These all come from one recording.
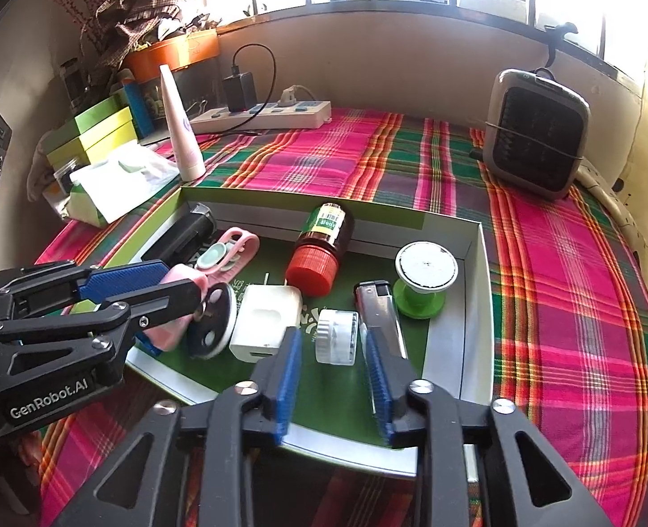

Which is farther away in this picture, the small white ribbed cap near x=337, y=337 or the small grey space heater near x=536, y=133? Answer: The small grey space heater.
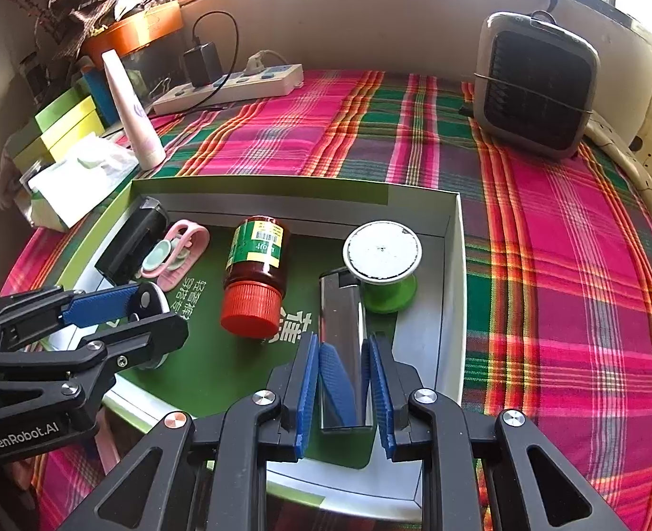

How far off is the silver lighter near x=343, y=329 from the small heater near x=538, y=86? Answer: 25.5 centimetres.
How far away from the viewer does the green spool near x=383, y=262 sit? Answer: 12.0 centimetres.
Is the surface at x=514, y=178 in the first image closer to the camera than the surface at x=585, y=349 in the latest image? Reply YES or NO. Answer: NO.
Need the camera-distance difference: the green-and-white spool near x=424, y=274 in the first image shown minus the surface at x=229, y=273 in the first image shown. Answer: -4.5 centimetres.
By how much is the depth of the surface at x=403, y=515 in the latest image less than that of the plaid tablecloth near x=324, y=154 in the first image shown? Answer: 24.2 centimetres.
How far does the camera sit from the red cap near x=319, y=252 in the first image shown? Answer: 15.3 centimetres.
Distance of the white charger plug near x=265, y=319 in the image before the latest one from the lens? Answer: 13.5 centimetres.
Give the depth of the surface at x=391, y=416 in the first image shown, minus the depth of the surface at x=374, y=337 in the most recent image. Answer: -4.4 centimetres.
